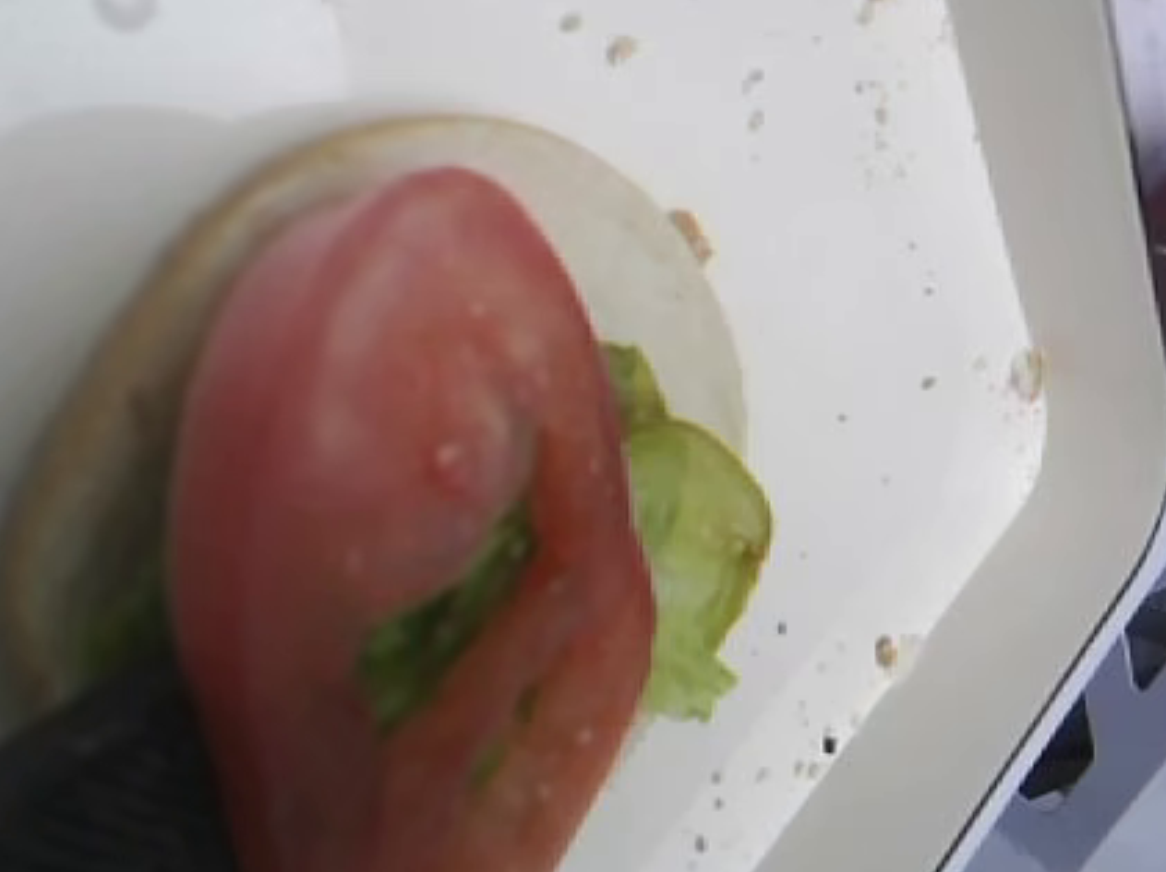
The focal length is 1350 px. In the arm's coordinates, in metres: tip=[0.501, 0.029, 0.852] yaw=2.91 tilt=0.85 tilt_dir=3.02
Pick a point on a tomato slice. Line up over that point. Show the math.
Tomato slice: at (408, 621)
Spot straight below the gripper: (600, 626)
Gap right in the picture: about -0.023 m
Gap up in the picture: about 0.010 m
Picture right, in the arm's axes = (cos(yaw), sin(yaw)) = (cos(2.91), sin(2.91)) = (-0.973, 0.230)
Picture up, in the arm's axes = (-sin(yaw), cos(yaw)) = (-0.230, -0.973)
Move = gap right * picture right + gap up * picture up = -0.023 * (-0.973, 0.230) + 0.010 * (-0.230, -0.973) = (0.020, -0.015) m
Target = tip + move = (0.501, 0.029) + (0.020, -0.015) = (0.521, 0.014) m
Distance to move = sqrt(0.020^2 + (-0.015)^2) = 0.025 m
Lined up to begin with (within 0.02 m)? 0.025 >= 0.02, so no
